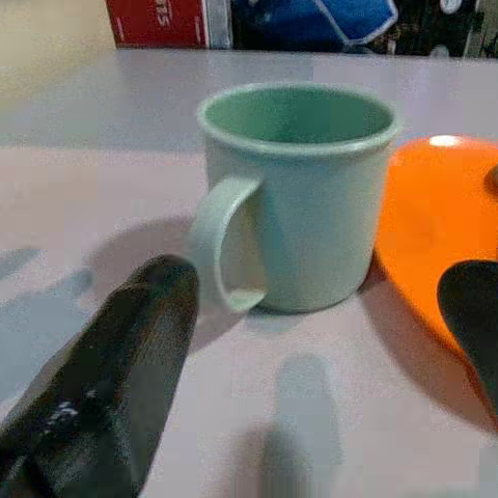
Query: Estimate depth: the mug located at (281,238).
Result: 16.2 cm
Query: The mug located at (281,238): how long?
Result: 10.8 cm
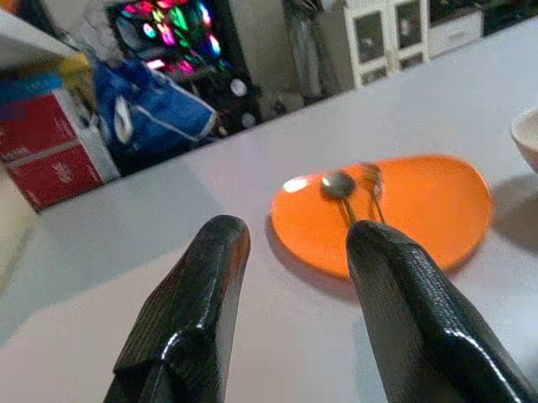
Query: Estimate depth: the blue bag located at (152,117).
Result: 82.8 cm
